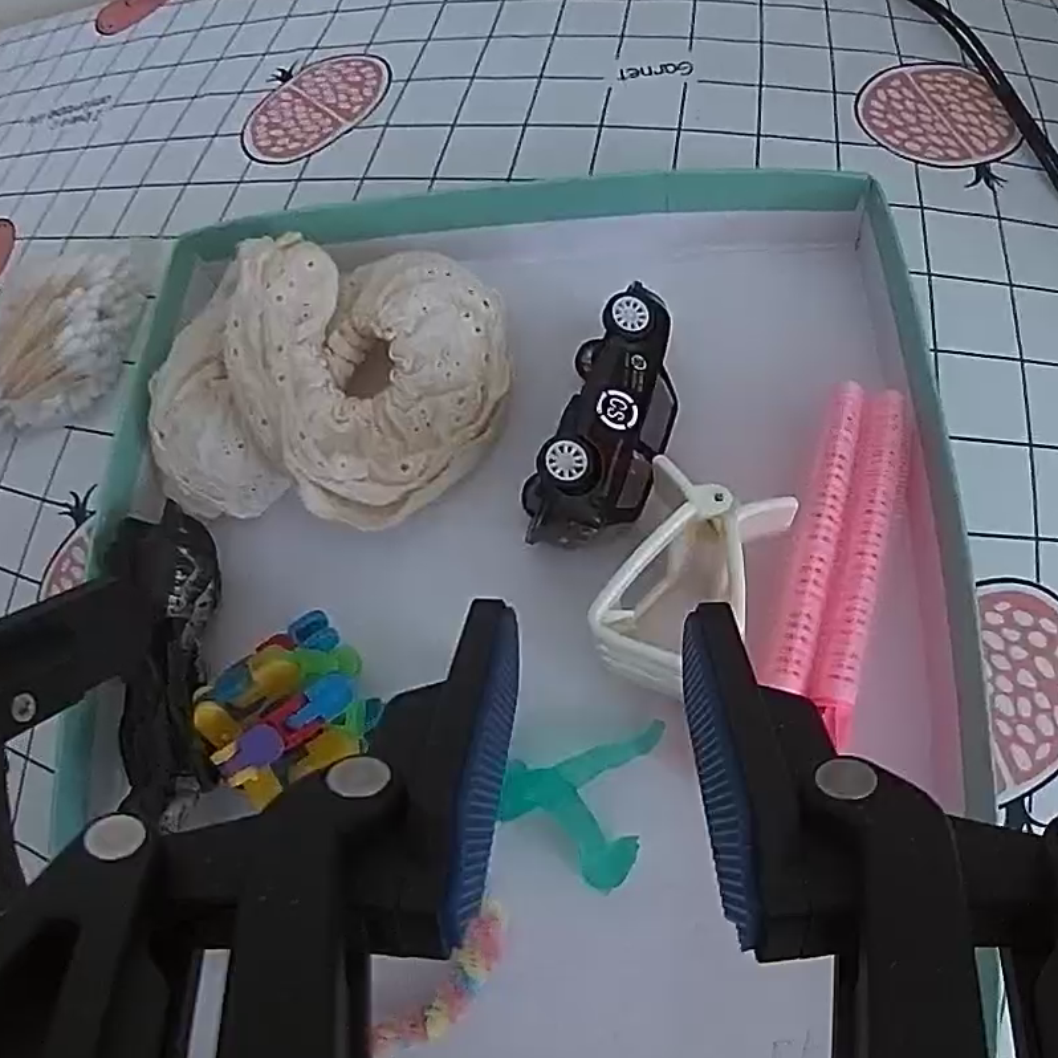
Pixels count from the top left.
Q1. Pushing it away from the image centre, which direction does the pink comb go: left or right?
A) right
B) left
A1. A) right

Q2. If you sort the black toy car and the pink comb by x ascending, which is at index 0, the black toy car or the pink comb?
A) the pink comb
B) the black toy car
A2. B) the black toy car

